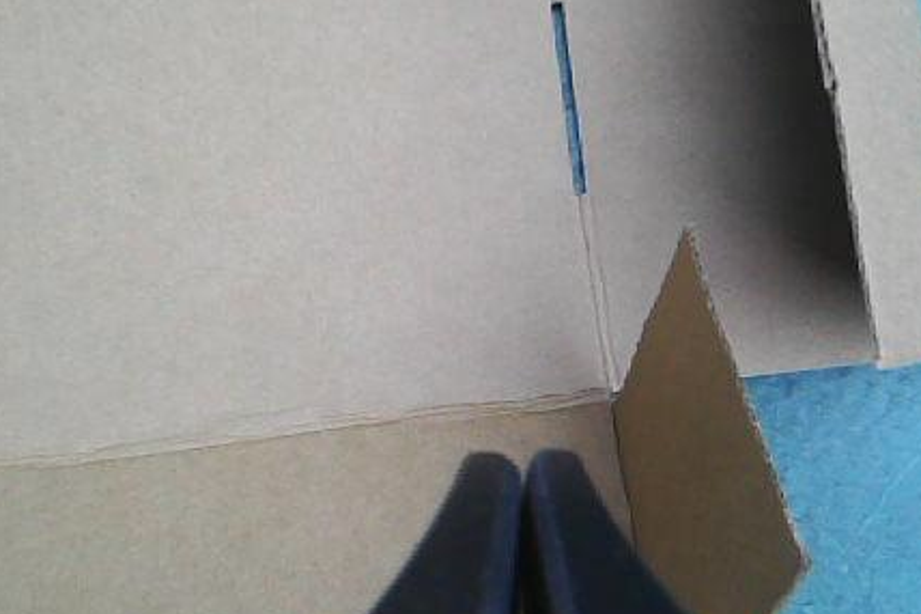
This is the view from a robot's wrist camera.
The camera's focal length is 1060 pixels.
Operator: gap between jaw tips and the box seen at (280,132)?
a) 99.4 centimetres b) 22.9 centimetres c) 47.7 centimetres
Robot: b)
